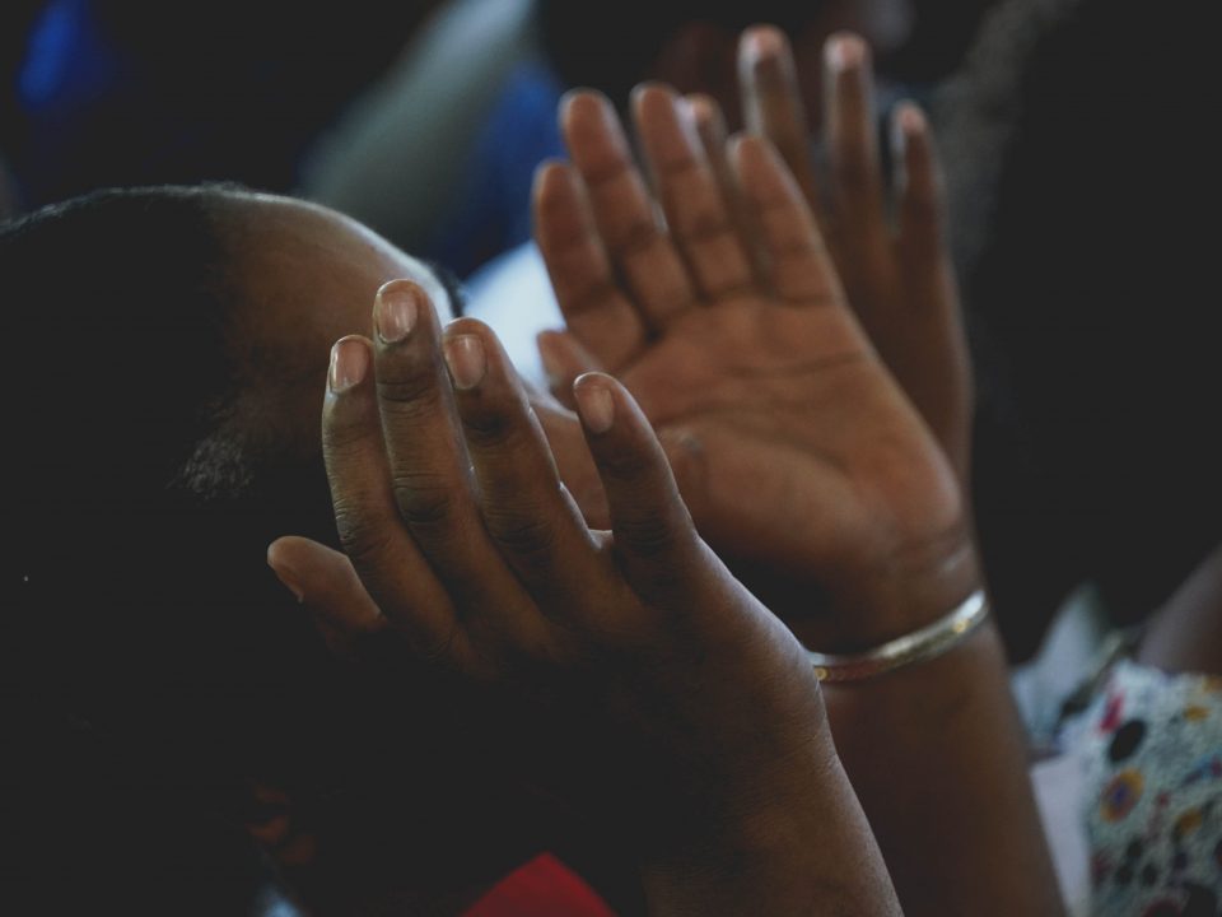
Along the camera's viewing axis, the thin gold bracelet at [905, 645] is 615 millimeters out.
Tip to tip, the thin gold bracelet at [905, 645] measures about 60 millimeters.
